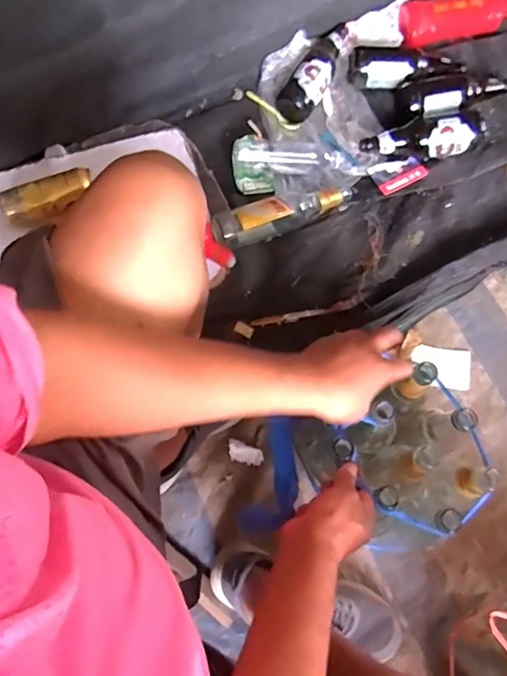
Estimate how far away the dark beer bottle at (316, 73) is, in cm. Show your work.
Endpoints: (346, 24), (282, 116)
True span ≈ 22.4 cm
Apparent span = sqrt((346 - 282)^2 + (116 - 24)^2) = 112 px
Focal length ≈ 520 px
Distance = focal length * true span / apparent span = 520 * 22.4 / 112 = 104.0 cm
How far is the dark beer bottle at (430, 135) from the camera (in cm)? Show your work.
Endpoints: (359, 149), (486, 128)
True span ≈ 24.7 cm
Apparent span = sqrt((486 - 359)^2 + (149 - 128)^2) = 129 px
Distance = focal length * true span / apparent span = 520 * 24.7 / 129 = 99.6 cm
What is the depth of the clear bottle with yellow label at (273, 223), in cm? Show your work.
Endpoints: (215, 235), (352, 192)
True span ≈ 27.0 cm
Apparent span = sqrt((352 - 215)^2 + (235 - 192)^2) = 144 px
Distance = focal length * true span / apparent span = 520 * 27.0 / 144 = 97.5 cm
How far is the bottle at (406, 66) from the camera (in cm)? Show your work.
Endpoints: (348, 68), (465, 68)
True span ≈ 23.3 cm
Apparent span = 465 - 348 = 117 px
Distance = focal length * true span / apparent span = 520 * 23.3 / 117 = 103.6 cm
